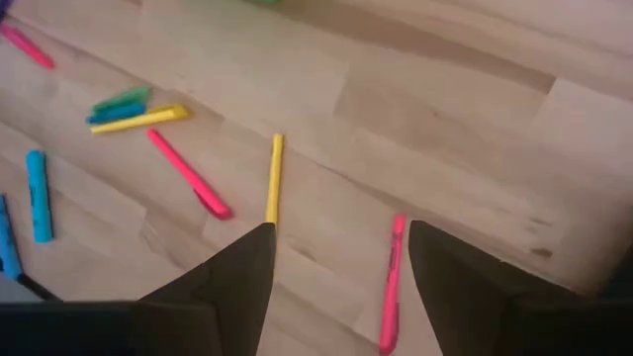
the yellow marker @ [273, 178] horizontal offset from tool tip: Left 51 millimeters.
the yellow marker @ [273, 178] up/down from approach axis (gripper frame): Down 53 millimeters.
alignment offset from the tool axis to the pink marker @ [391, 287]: Right 61 millimeters; down 140 millimeters.
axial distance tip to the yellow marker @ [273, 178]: 199 millimeters.
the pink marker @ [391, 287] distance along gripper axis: 146 millimeters.
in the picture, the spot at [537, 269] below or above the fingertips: Below.
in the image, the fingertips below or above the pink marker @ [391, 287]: Above.
